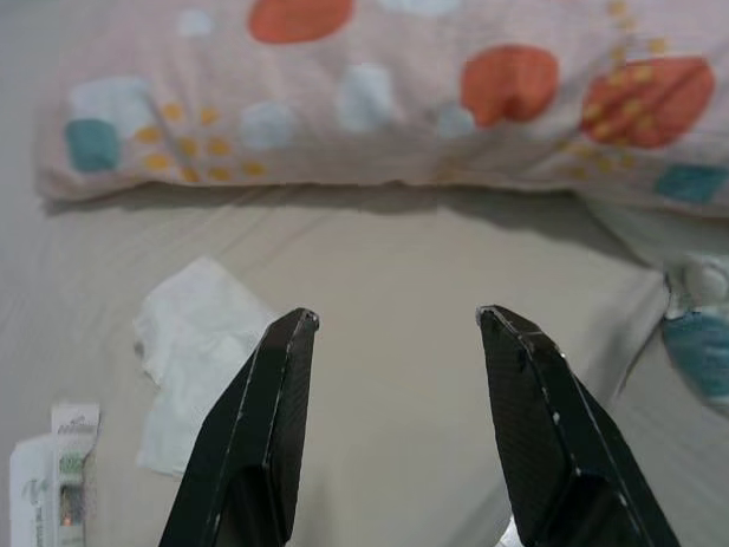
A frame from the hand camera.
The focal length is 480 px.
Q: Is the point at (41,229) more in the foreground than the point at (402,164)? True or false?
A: False.
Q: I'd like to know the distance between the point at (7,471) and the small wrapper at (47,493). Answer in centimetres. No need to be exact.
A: 3
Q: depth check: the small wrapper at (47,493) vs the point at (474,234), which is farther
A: point at (474,234)
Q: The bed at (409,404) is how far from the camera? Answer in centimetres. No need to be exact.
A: 32
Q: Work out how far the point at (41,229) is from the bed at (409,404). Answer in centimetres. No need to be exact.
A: 32
